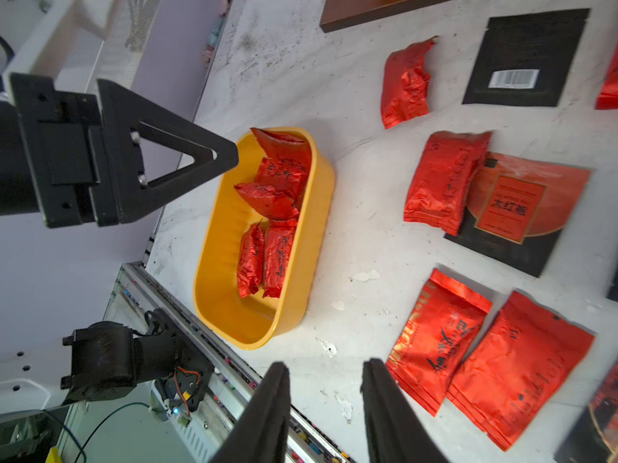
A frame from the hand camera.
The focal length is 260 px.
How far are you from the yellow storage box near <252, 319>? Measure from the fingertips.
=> 285 mm
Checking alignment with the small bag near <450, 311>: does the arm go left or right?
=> Right
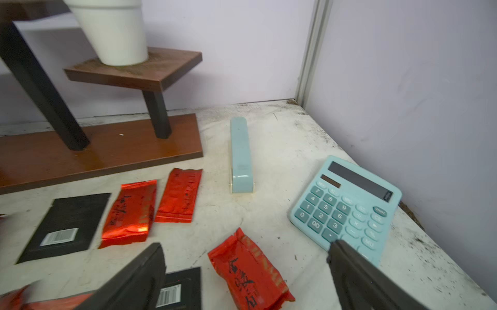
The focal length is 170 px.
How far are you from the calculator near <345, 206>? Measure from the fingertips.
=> 235 mm
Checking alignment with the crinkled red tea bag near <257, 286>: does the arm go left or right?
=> Right
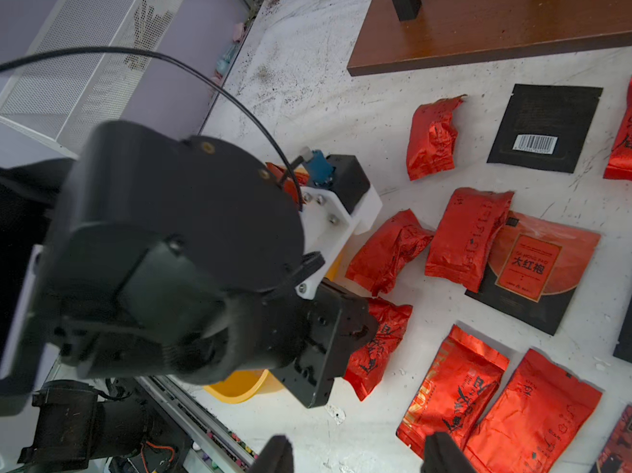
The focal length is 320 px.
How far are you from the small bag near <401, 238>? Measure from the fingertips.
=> 243 mm
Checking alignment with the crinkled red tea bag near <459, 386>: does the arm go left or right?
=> Right
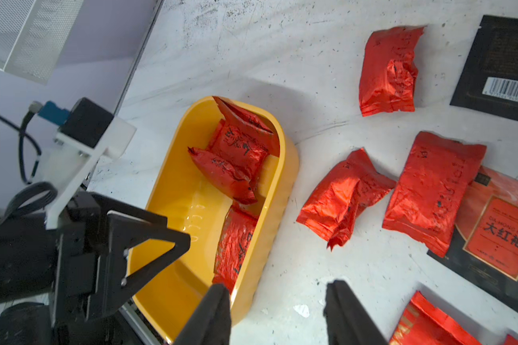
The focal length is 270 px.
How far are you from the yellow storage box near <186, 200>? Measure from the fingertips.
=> 307 mm
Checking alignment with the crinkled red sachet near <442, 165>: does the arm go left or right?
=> Right
